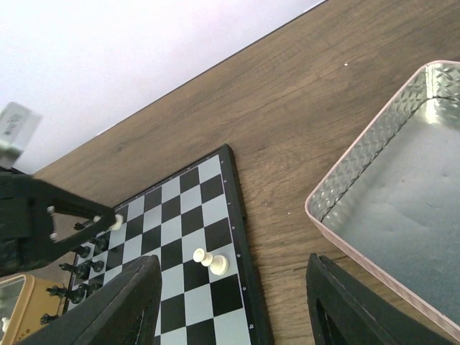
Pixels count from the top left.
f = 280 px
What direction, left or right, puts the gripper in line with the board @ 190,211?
left
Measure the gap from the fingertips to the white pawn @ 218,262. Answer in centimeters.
18.0 cm
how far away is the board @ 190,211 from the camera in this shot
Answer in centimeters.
34.1 cm
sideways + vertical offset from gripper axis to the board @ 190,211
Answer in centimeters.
left by 5.0 cm, down by 11.6 cm
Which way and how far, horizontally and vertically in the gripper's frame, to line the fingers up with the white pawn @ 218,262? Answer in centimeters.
left by 1.3 cm, down by 12.0 cm
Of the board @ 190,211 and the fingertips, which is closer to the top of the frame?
the board @ 190,211
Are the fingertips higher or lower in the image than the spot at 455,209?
lower
